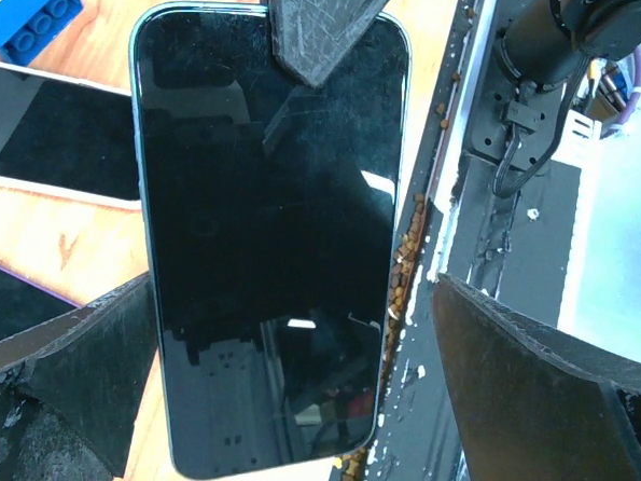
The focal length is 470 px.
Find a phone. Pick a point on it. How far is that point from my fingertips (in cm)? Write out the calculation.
Where the fingertips would meet: at (298, 281), depth ≈ 14.9 cm
Phone: at (269, 154), depth ≈ 11.8 cm
Ahead = object depth - fingertip depth = 11.8 - 14.9 = -3.1 cm
Right of the fingertips ≈ -0.7 cm
Down from the fingertips ≈ -3.6 cm
Straight-line distance = sqrt(ahead^2 + right^2 + down^2) = sqrt((-3.1)^2 + (-0.7)^2 + (-3.6)^2) = 4.8 cm
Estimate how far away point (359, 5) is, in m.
0.105
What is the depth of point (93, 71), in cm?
31.0
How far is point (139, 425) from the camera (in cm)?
27.7
